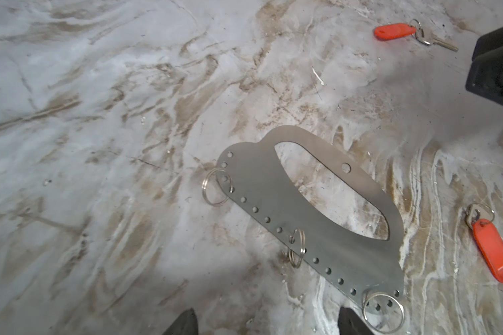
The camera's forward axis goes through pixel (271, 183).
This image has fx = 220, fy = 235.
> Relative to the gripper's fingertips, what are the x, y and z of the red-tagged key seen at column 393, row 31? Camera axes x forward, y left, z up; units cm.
(13.3, -12.9, 20.9)
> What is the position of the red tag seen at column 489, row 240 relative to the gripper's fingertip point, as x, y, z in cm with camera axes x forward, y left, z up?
(8.0, -17.4, 1.9)
